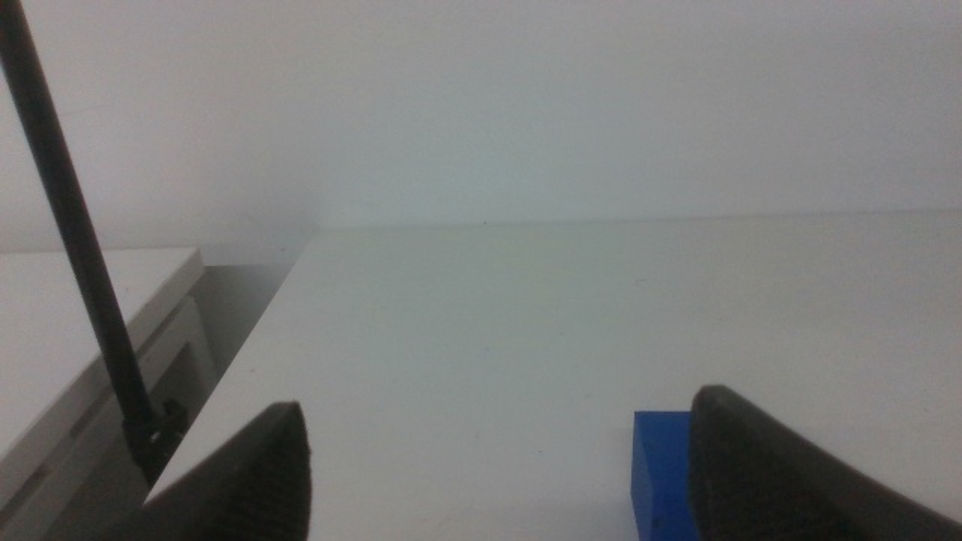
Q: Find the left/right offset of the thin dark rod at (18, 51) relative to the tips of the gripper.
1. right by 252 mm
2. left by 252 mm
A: 2
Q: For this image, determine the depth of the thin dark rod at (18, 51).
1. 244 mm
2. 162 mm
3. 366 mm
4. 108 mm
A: 3
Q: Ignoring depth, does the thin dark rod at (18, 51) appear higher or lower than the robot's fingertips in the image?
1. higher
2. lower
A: 1
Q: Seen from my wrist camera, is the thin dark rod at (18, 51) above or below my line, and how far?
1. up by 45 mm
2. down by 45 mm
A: 1
